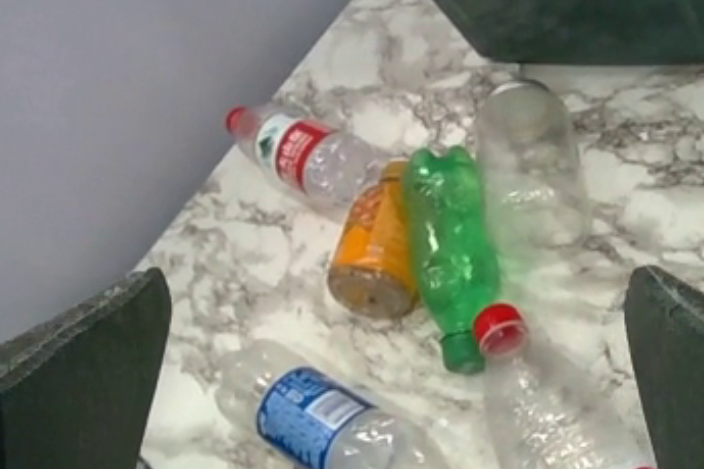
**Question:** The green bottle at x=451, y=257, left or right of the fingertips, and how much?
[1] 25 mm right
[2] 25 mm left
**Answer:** [1] 25 mm right

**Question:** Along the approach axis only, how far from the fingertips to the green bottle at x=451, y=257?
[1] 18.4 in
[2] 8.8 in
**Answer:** [2] 8.8 in

